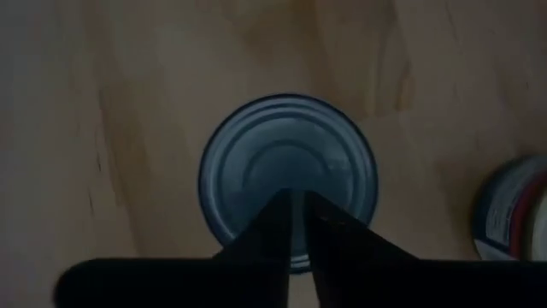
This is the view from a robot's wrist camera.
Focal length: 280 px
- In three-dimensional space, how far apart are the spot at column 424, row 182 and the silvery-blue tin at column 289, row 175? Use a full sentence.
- The Euclidean distance from the spot at column 424, row 182 to the silvery-blue tin at column 289, row 175 measures 3.5 in.
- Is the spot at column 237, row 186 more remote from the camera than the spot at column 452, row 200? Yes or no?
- No
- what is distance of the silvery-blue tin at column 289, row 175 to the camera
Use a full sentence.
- The estimated depth of the silvery-blue tin at column 289, row 175 from the camera is 4.9 in.
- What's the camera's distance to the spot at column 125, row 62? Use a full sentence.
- From the lens, the spot at column 125, row 62 is about 6.6 in away.
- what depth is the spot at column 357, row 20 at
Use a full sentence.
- From the look of it, the spot at column 357, row 20 is 6.4 in from the camera.
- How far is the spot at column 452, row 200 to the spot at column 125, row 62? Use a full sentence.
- Measured point to point, the spot at column 452, row 200 and the spot at column 125, row 62 are 8.3 in apart.
